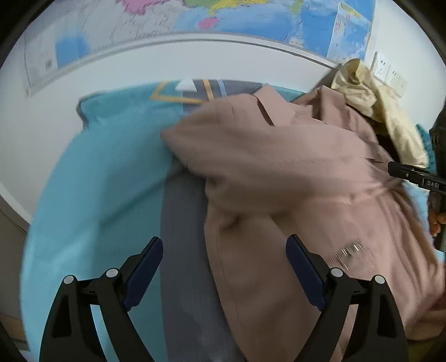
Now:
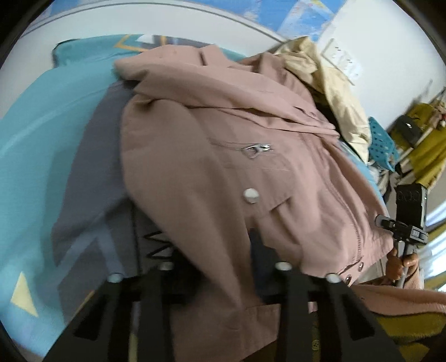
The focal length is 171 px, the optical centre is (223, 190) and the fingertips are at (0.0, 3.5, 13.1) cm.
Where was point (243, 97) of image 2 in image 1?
[330, 188]
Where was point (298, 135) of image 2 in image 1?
[377, 203]
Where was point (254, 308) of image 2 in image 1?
out of view
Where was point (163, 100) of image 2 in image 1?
[250, 220]
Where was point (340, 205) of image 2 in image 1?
[409, 279]
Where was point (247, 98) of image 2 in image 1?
[334, 187]
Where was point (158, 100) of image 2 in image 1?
[244, 219]
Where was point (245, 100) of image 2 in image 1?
[332, 189]
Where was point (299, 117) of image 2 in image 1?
[376, 183]
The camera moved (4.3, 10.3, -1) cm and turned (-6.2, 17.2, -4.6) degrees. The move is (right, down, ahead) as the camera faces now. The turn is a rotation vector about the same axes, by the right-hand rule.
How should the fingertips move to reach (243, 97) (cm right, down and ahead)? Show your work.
Match in image 1: (330, 188)
Lens distortion: too large to triangulate
Depth by eye: about 19.4 cm
Right of the camera: about 2.5 cm
Down from the camera: about -11.8 cm
Offset = (right, down, depth) - fingertips = (2.5, -11.8, 19.4) - (0.0, 3.5, 13.1) = (2.5, -15.3, 6.3) cm
Would closing now pinch that exact spot? no
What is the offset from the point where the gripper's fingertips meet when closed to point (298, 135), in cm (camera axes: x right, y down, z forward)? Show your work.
Match in image 1: (377, 203)
Lens distortion: too large to triangulate
Depth by eye: about 25.3 cm
Right of the camera: about 12.3 cm
Down from the camera: about -9.1 cm
Offset = (right, down, depth) - fingertips = (12.3, -9.1, 25.3) - (0.0, 3.5, 13.1) = (12.3, -12.6, 12.2) cm
Would closing now pinch that exact spot? no
